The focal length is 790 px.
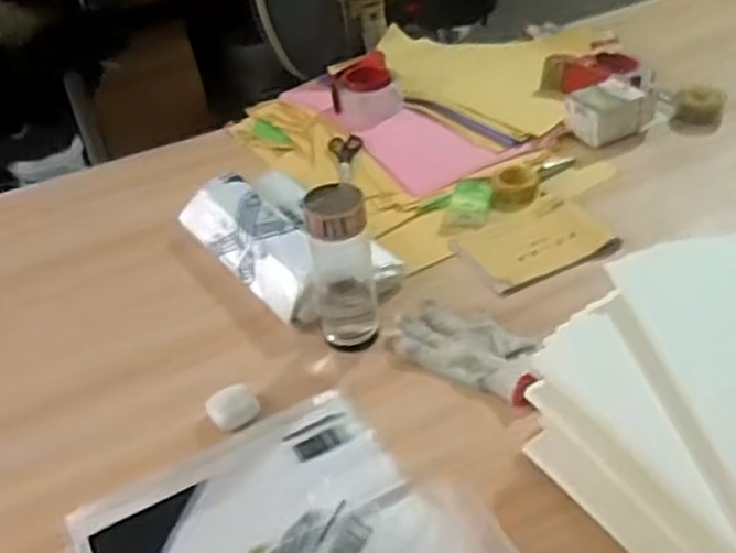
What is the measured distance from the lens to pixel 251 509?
75.3 cm

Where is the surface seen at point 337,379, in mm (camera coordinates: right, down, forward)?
(-33, 113, 881)

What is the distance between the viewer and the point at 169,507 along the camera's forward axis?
771 mm

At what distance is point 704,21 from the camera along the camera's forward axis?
155.6cm

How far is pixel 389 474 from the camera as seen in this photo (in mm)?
756

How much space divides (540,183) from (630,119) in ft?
0.580

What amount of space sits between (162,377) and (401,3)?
1.968 metres

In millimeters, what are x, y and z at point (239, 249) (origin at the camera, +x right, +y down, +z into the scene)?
(-163, -35, 1015)

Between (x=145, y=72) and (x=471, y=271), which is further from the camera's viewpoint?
(x=145, y=72)

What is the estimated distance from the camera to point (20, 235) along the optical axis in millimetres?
1419

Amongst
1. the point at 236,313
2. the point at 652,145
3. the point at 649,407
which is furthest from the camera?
the point at 652,145

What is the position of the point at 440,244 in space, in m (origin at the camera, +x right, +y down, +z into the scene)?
(0.096, -0.043, 1.046)

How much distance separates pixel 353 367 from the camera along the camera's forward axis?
88.5 centimetres

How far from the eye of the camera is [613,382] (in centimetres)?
66.9

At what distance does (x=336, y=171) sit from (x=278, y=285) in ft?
0.950

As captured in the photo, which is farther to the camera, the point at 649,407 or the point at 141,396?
the point at 141,396

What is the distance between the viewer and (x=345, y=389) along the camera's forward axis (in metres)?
0.862

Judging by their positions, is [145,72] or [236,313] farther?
[145,72]

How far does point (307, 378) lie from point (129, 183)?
67.4 cm

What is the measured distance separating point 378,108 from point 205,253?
38.7 centimetres

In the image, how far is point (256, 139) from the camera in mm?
1325

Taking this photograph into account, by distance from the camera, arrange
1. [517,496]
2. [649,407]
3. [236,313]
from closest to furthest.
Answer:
1. [649,407]
2. [517,496]
3. [236,313]

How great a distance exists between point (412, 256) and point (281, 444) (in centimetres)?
33.1
